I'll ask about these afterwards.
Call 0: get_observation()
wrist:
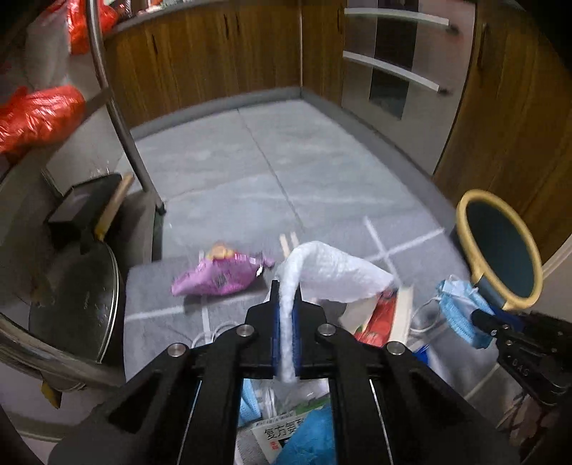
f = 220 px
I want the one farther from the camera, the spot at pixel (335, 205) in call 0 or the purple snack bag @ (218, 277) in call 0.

spot at pixel (335, 205) in call 0

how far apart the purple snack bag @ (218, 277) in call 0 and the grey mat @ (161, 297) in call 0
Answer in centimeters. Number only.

9.8

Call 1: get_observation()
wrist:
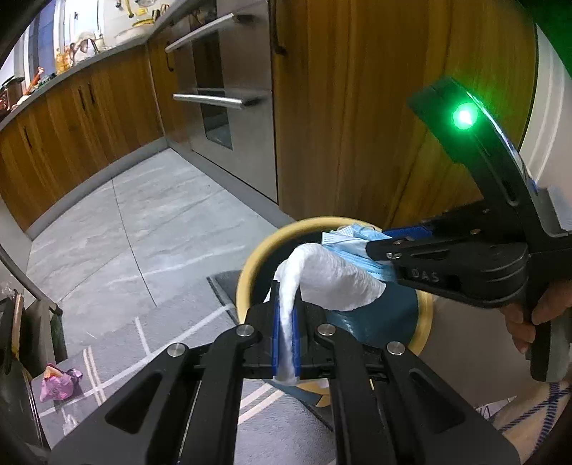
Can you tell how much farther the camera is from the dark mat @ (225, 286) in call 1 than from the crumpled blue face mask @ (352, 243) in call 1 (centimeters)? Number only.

10.8

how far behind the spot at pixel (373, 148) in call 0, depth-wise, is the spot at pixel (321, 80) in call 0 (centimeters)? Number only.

14.2

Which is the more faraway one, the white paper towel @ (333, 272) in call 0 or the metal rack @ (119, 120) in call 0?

metal rack

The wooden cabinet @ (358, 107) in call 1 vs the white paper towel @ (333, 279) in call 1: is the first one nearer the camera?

nope

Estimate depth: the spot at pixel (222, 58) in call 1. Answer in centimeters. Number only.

41.9

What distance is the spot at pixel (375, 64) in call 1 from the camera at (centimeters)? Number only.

21.9

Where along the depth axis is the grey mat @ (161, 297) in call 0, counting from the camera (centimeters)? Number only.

25.3

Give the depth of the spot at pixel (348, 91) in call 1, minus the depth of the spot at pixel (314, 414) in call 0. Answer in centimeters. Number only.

17.7

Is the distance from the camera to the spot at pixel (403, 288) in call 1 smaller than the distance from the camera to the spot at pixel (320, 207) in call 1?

yep

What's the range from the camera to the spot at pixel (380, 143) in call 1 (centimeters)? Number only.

29.2

